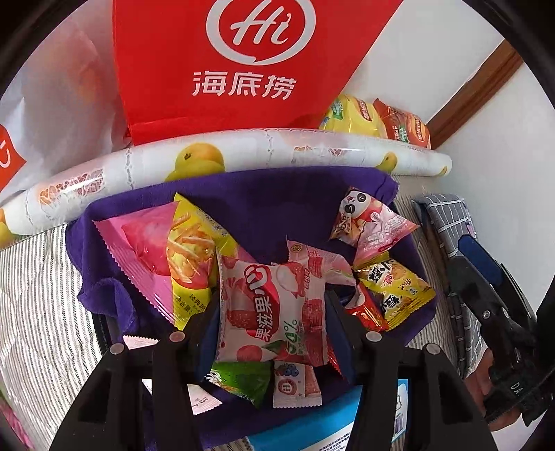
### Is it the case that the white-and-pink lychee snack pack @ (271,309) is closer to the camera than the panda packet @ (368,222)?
Yes

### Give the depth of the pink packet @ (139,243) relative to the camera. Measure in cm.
About 11.5 centimeters

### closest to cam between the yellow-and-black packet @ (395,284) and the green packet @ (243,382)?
The green packet

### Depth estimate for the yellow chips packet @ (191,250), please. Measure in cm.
About 11.9 centimeters

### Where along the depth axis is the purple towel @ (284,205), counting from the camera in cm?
About 22.0 centimeters

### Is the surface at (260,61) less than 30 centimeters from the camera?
Yes

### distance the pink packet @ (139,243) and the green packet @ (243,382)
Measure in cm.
About 11.1 centimeters

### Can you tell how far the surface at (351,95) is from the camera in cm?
About 31.9 centimeters

